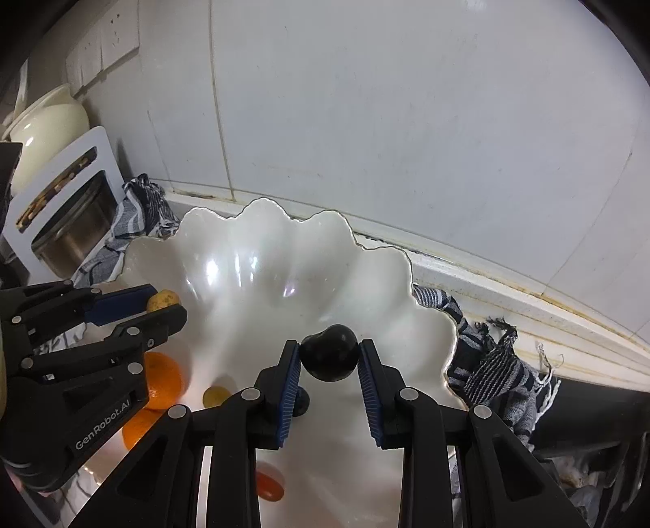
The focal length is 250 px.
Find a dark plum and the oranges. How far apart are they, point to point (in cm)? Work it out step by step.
Dark plum: pixel (329, 352), depth ≈ 11.0 cm
Oranges: pixel (163, 382), depth ≈ 13.2 cm
Gap across the image ≈ 11.9 cm
Depth gap = 13.2 - 11.0 = 2.2 cm
Straight-line distance = √(gap across the image² + depth gap²) = √(11.9² + 2.2²) = 12.1 cm
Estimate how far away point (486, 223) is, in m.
0.167
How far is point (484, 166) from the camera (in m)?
0.135
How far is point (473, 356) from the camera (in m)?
0.177
